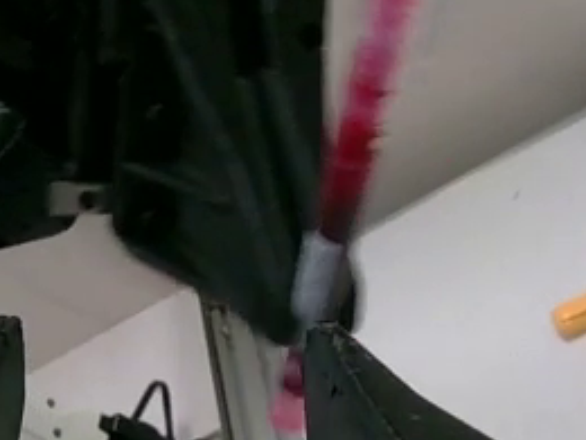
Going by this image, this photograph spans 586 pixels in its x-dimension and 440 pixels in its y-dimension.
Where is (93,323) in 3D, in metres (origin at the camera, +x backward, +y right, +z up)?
(-0.918, -0.211, -0.109)

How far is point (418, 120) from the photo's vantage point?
0.84 metres

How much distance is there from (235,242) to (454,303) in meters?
0.55

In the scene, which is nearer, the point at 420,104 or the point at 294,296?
the point at 294,296

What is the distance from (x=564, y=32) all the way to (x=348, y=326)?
0.69 meters

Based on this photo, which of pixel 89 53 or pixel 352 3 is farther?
pixel 352 3

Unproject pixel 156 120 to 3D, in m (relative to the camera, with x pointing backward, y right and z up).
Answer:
(-0.239, -0.037, 0.027)

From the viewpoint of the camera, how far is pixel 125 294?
0.90m

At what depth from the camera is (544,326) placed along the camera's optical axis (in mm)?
683

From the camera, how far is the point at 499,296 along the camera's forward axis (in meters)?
0.72

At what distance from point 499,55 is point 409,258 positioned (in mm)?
200

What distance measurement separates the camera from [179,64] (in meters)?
0.22

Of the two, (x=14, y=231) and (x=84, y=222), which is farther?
(x=84, y=222)

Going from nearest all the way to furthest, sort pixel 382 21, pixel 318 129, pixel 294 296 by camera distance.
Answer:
1. pixel 382 21
2. pixel 294 296
3. pixel 318 129

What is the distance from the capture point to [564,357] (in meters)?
0.66

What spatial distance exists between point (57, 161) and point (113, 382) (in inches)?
22.31

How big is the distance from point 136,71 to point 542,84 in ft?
2.20

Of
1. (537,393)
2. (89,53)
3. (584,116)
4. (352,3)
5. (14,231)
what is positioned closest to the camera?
(89,53)

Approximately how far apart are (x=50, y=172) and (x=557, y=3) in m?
0.59

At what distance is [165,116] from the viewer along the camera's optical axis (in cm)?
23.9

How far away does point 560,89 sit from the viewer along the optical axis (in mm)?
852

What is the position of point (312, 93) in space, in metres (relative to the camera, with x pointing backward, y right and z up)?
(-0.228, 0.004, 0.032)

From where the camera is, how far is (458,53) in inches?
31.86
